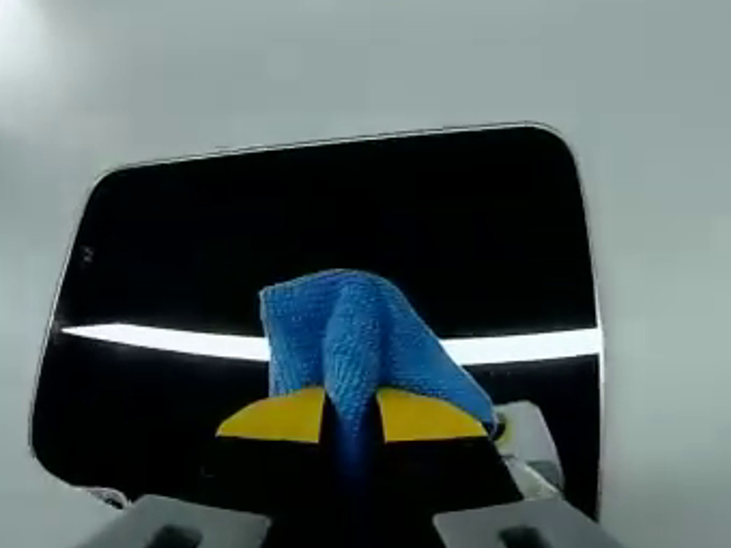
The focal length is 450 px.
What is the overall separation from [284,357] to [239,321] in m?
0.044

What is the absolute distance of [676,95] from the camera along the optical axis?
0.150 m

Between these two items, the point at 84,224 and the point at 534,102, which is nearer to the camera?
the point at 534,102

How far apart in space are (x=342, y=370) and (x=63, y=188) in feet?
0.721

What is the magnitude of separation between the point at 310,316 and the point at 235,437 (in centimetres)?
4.4

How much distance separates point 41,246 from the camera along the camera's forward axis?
0.211 metres

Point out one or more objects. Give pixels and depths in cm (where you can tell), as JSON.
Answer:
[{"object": "blue cleaning cloth", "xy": [351, 336], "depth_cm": 11.3}, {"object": "mirror", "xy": [325, 237]}]

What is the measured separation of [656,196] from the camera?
0.140m

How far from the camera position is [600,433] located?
117 millimetres

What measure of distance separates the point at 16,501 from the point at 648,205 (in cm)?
31.0

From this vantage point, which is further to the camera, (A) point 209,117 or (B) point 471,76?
(A) point 209,117

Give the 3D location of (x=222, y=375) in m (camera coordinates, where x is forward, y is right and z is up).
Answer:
(0.153, -0.049, -0.037)

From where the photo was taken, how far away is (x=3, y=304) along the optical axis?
0.205 m

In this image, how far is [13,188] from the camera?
9.48 inches

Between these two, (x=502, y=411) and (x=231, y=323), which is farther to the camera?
(x=231, y=323)

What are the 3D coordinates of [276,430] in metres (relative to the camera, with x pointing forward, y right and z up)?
(0.089, -0.018, -0.033)

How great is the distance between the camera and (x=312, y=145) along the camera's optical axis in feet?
0.594

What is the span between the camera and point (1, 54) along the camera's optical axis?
36.9 cm
